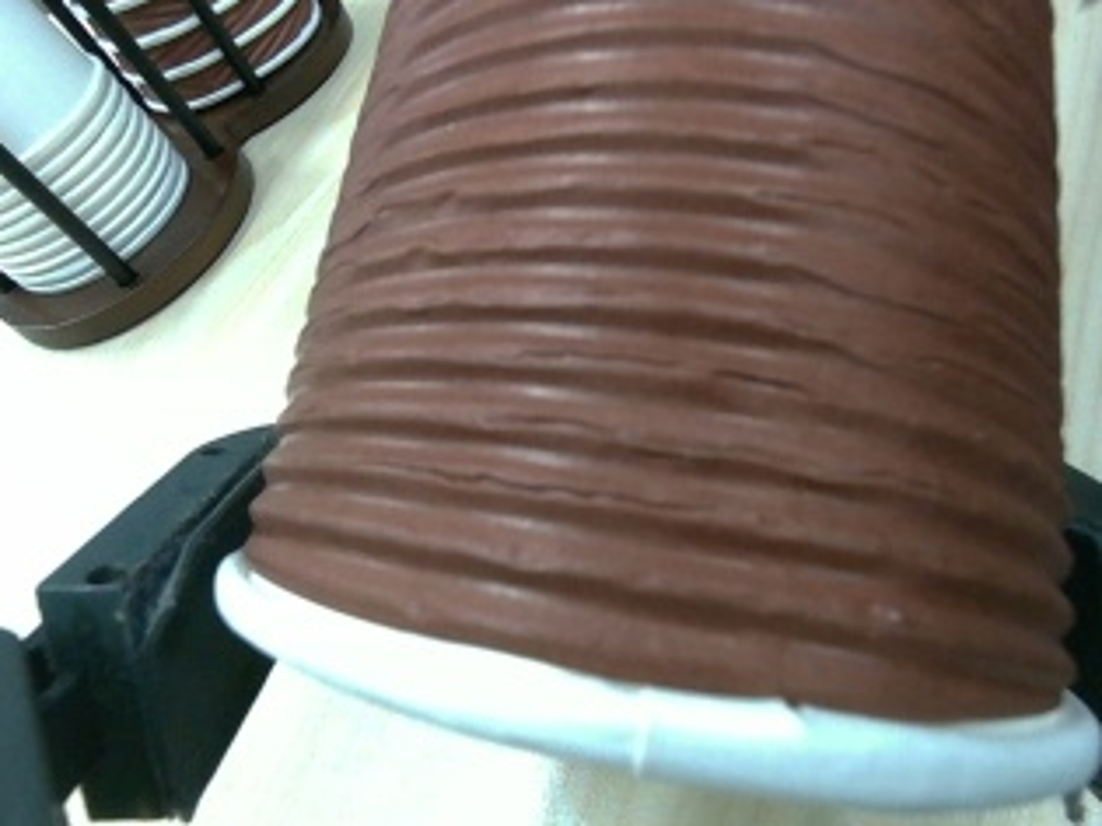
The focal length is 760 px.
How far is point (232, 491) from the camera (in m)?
0.076
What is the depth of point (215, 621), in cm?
7.3
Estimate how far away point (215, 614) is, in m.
0.073
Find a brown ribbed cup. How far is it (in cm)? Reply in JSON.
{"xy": [669, 456], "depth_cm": 4.9}
